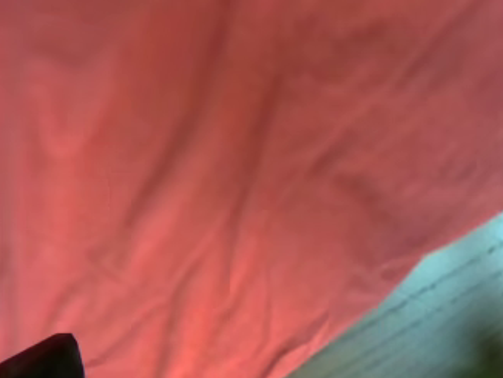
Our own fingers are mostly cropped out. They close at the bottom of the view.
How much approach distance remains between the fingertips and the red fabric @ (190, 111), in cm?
19.6 cm
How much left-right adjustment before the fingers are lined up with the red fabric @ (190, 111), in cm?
Left by 7.5 cm
